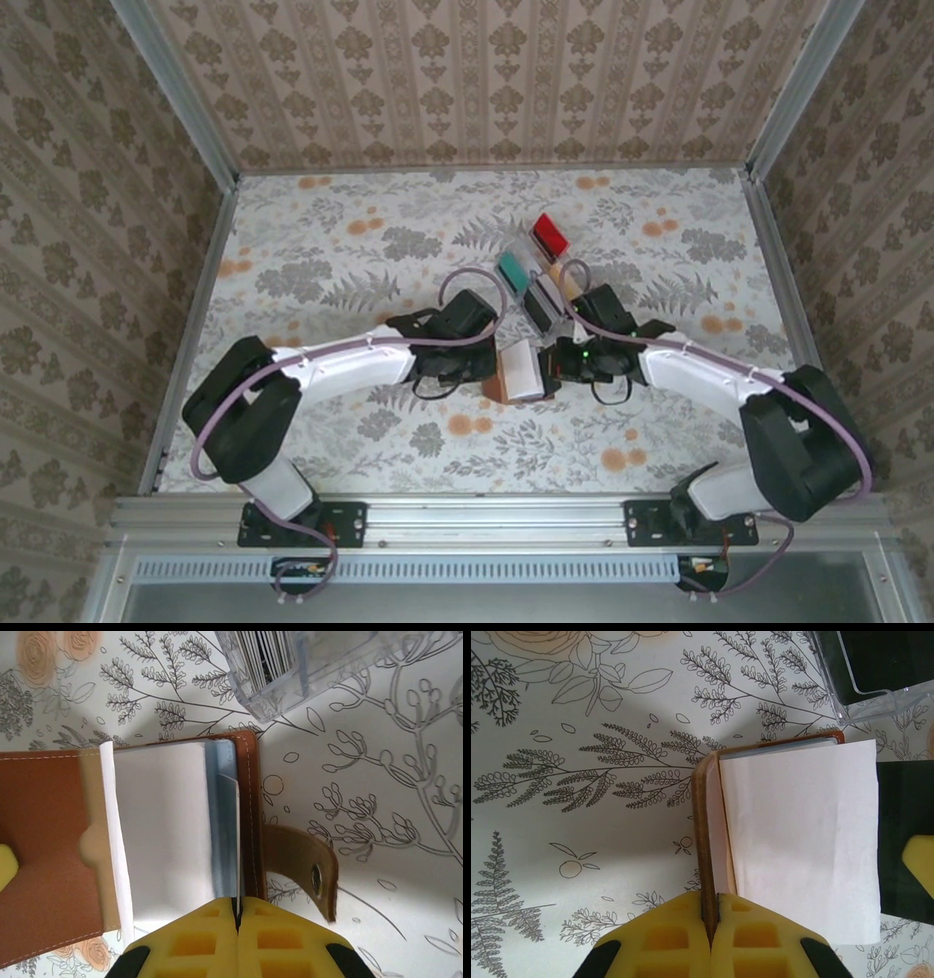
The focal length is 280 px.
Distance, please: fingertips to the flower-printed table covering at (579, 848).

About 6.3 centimeters straight-line.

